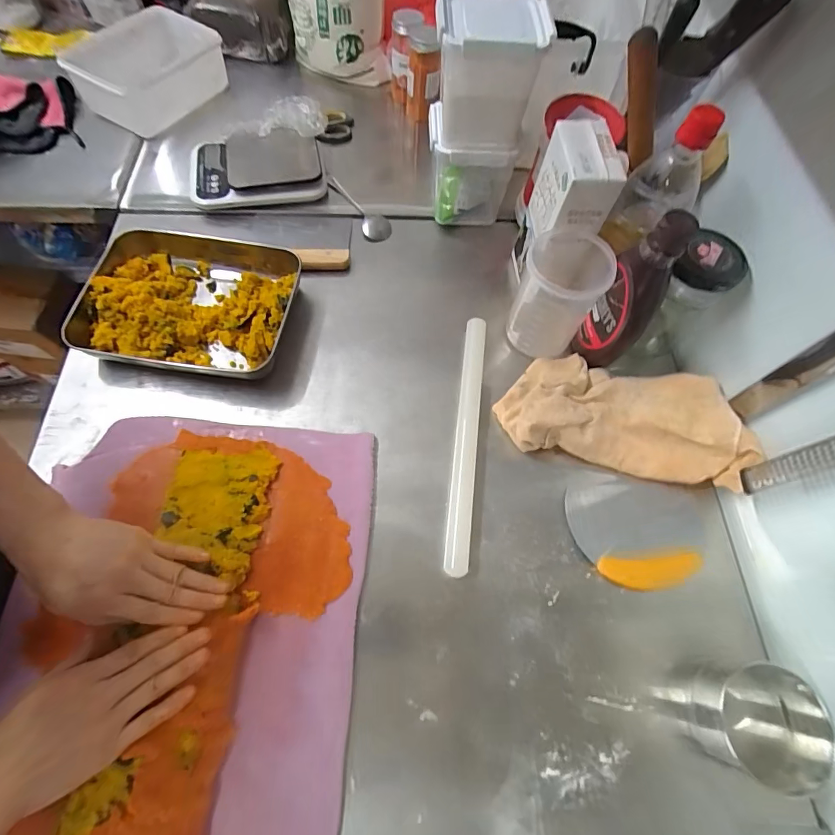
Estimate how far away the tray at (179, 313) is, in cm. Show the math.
Opposite edges: (81, 289), (286, 319)
Real span: about 27.4 cm
Span in pixels = sqrt((286 - 81)^2 + (319 - 289)^2) = 207 px
Focal length: about 430 px
Depth = focal length * real span / span in pixels = 430 * 27.4 / 207 = 56.9 cm
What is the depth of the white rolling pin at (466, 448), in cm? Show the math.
Opposite edges: (474, 317), (455, 578)
Real span: about 31.6 cm
Span in pixels = sqrt((474 - 455)^2 + (578 - 317)^2) = 262 px
Depth = focal length * real span / span in pixels = 430 * 31.6 / 262 = 51.9 cm
